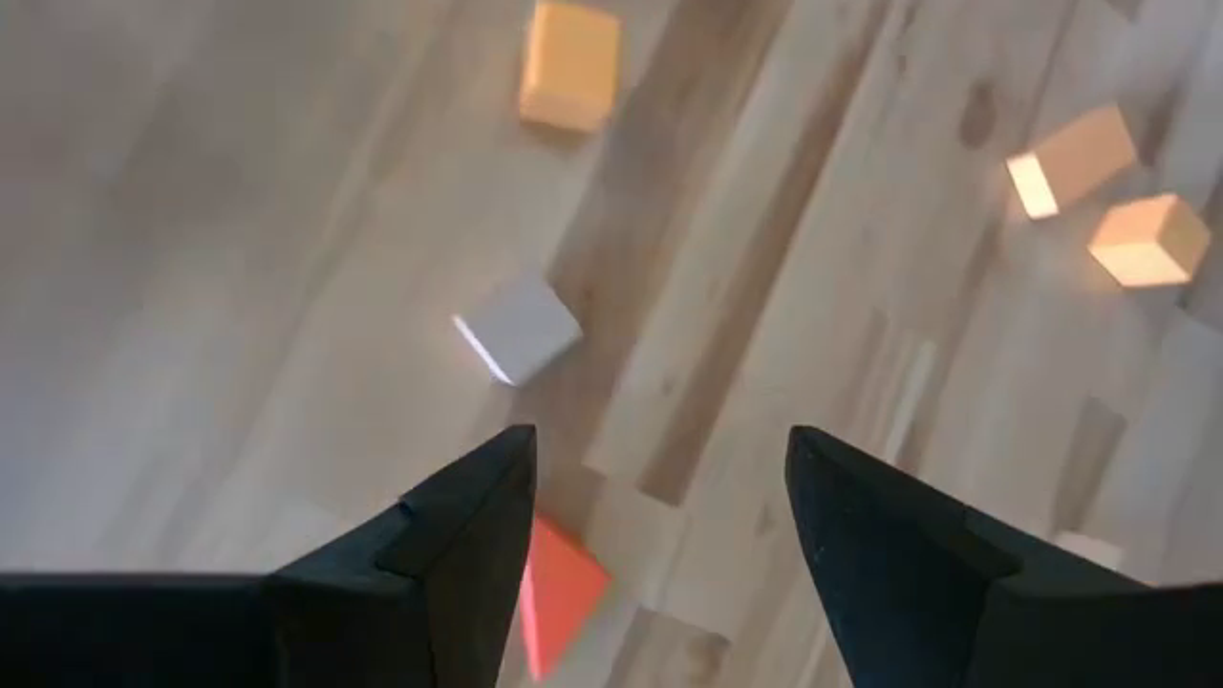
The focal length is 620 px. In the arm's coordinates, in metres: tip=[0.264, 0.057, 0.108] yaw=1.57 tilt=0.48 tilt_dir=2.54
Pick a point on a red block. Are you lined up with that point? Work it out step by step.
Red block: pixel (557, 587)
Spot straight below the gripper: (551, 415)
Error right in the image ~ -0.002 m
Error up in the image ~ -0.054 m
Image right, in the arm's axes = (cos(yaw), sin(yaw)) = (cos(1.57), sin(1.57)) = (0.001, 1.000)
Image up, in the arm's axes = (-sin(yaw), cos(yaw)) = (-1.000, 0.001)
Move = error right * image right + error up * image up = -0.002 * (0.001, 1.000) + (-0.054) * (-1.000, 0.001) = (0.054, -0.002) m
Goal = tip + move = (0.264, 0.057) + (0.054, -0.002) = (0.318, 0.055) m
Distance to move = sqrt(0.054**2 + (-0.002)**2) = 0.054 m
Lined up (within 0.02 m)? 0.054 >= 0.02, so no
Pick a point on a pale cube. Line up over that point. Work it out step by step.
Pale cube: pixel (516, 329)
Spot straight below the gripper: (551, 415)
Error right in the image ~ -0.016 m
Error up in the image ~ 0.029 m
Image right, in the arm's axes = (cos(yaw), sin(yaw)) = (cos(1.57), sin(1.57)) = (0.001, 1.000)
Image up, in the arm's axes = (-sin(yaw), cos(yaw)) = (-1.000, 0.001)
Move = error right * image right + error up * image up = -0.016 * (0.001, 1.000) + 0.029 * (-1.000, 0.001) = (-0.029, -0.016) m
Goal = tip + move = (0.264, 0.057) + (-0.029, -0.016) = (0.235, 0.041) m
Distance to move = sqrt((-0.029)**2 + (-0.016)**2) = 0.033 m
Lined up before the move (within 0.02 m)? 0.033 >= 0.02, so no
